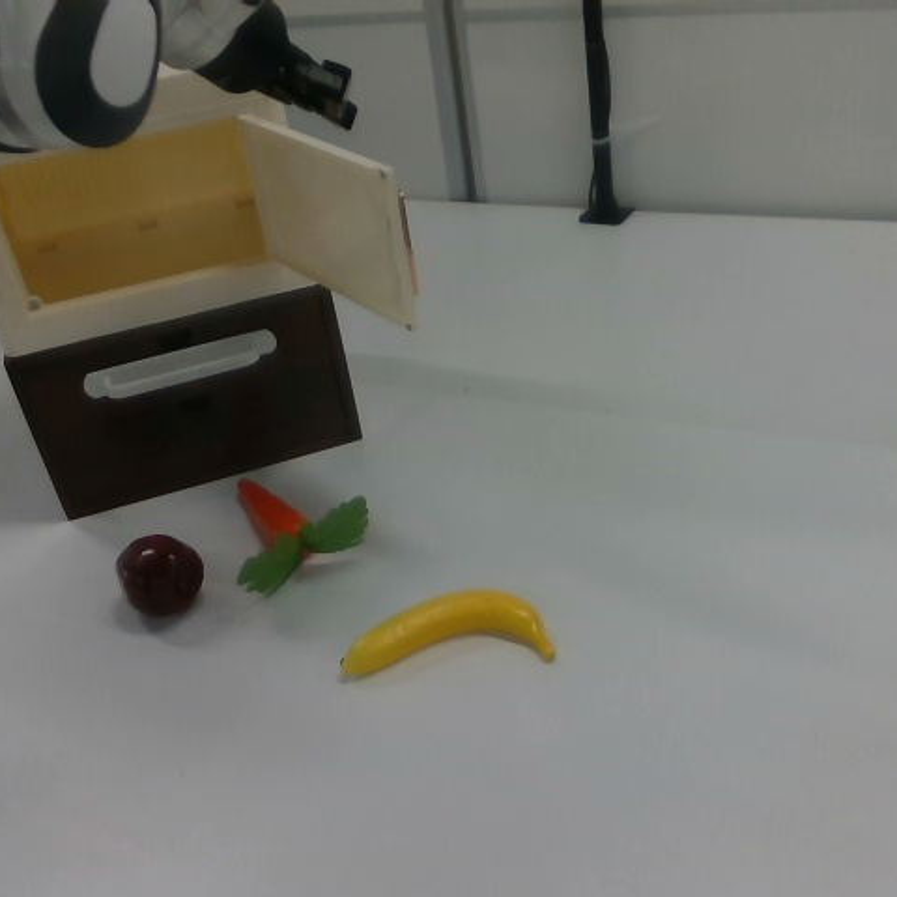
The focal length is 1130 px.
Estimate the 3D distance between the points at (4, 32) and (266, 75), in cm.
20.9
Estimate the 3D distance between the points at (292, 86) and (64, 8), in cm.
23.6
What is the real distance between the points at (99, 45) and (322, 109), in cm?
26.8
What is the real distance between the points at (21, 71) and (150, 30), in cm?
8.3
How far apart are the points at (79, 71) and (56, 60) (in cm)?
1.3
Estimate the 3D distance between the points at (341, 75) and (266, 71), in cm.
5.8
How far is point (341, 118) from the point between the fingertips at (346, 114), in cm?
1.7
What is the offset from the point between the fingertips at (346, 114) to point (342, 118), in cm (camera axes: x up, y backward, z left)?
-0.8, 1.6, 0.1
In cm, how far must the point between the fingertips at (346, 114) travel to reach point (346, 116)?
2.2
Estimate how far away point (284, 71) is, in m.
0.84
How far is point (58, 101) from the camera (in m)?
0.67
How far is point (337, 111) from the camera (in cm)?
90.1
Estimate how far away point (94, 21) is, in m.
0.67
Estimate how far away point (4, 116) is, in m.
0.69
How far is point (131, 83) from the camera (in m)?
0.70
